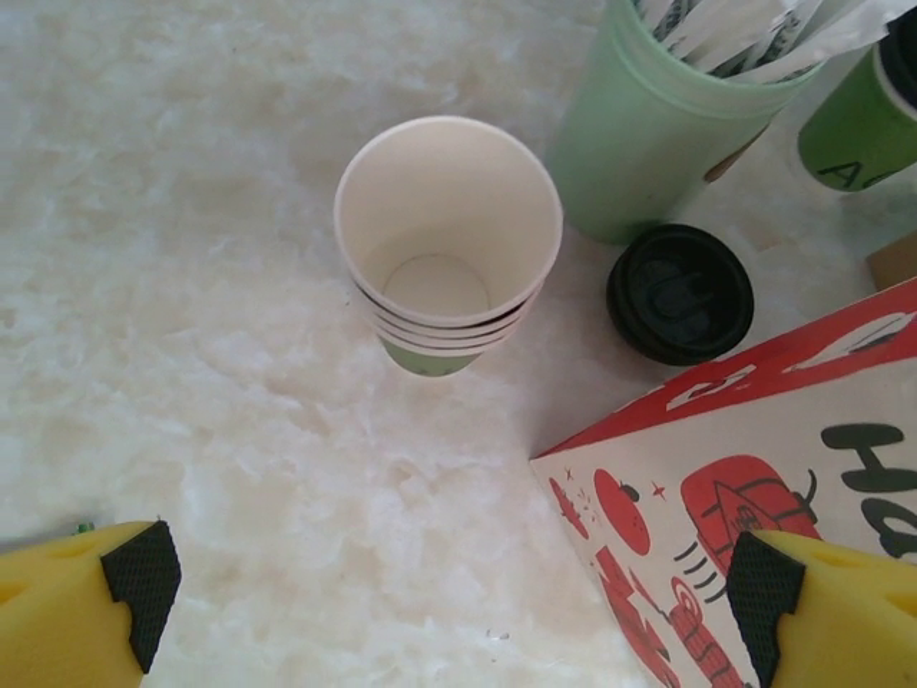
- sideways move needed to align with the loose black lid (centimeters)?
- Right by 14.8 cm
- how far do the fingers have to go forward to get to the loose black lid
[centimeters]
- 27.8 cm
